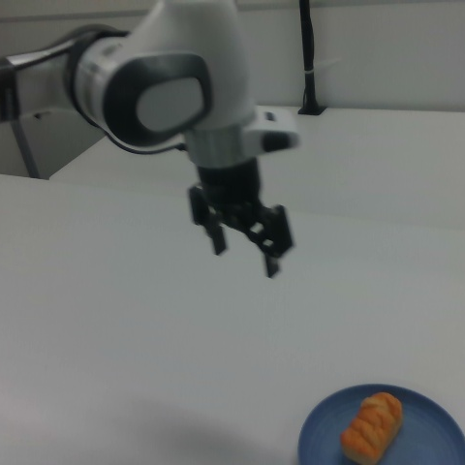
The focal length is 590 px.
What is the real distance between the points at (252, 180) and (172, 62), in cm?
17.9
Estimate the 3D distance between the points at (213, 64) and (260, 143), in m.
0.105
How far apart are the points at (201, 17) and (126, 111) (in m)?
0.115
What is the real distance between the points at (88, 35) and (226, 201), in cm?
23.3
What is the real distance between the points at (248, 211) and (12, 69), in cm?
29.9
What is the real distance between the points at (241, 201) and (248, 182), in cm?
2.3
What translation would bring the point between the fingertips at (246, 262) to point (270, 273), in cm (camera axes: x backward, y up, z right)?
4.0, -1.3, 2.9
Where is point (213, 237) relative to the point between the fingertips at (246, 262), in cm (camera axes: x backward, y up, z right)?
-0.3, 3.2, -4.4
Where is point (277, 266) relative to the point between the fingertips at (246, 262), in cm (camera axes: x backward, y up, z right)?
4.5, -0.4, 3.7
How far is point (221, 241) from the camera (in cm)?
79.8
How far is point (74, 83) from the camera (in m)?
0.601
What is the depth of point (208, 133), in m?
0.624
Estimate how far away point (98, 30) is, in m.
0.646
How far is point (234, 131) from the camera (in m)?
0.626
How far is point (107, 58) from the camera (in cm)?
56.2
